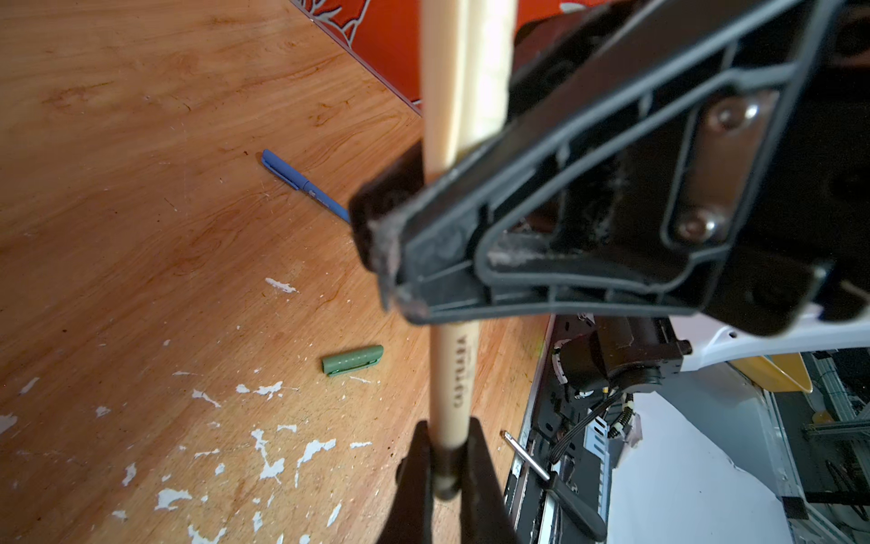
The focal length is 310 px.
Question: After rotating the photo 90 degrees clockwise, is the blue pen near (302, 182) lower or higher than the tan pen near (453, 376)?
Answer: higher

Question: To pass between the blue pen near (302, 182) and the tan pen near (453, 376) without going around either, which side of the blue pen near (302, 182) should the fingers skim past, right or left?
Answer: right

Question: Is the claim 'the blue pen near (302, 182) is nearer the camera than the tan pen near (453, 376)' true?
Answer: no

